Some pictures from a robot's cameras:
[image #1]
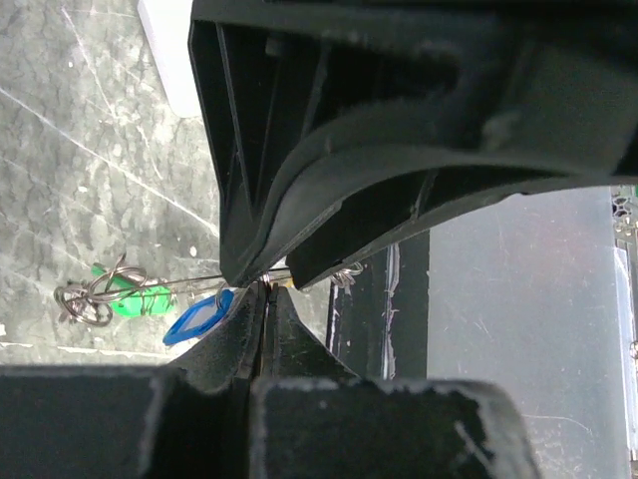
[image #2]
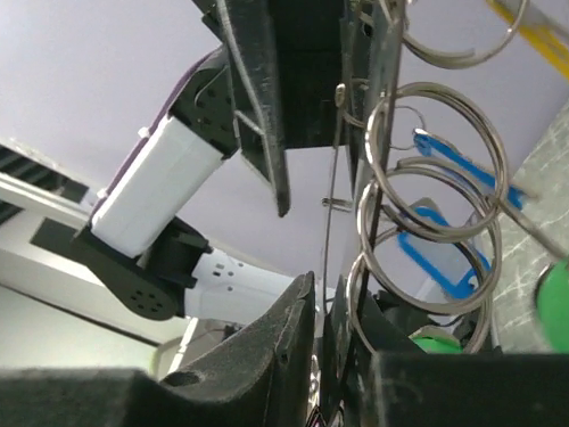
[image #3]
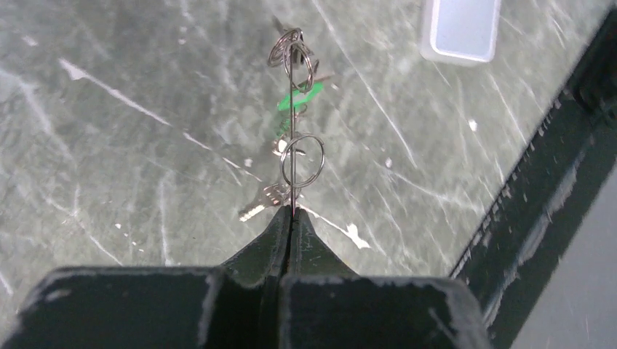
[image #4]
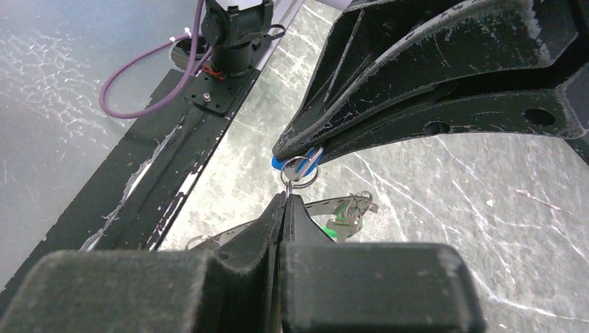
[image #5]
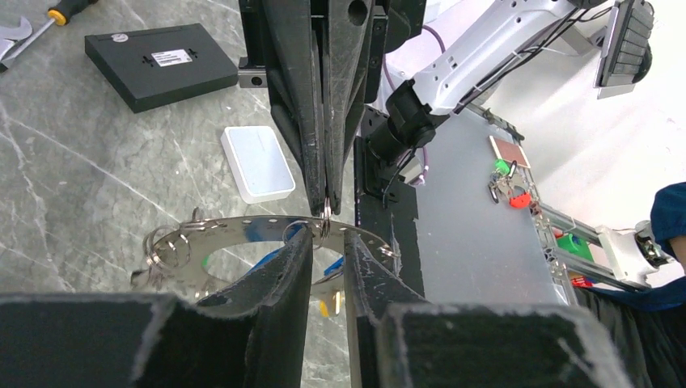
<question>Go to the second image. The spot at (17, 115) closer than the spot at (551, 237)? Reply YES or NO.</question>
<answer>NO</answer>
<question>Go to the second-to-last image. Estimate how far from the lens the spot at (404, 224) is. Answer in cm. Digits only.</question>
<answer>44.0</answer>
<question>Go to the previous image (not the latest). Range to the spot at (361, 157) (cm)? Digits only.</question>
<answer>47.9</answer>
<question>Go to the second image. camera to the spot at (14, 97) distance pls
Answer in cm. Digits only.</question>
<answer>90.9</answer>
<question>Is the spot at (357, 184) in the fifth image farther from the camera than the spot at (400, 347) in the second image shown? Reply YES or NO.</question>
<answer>YES</answer>
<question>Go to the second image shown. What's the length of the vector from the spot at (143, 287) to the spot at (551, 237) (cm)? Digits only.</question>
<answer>43.5</answer>
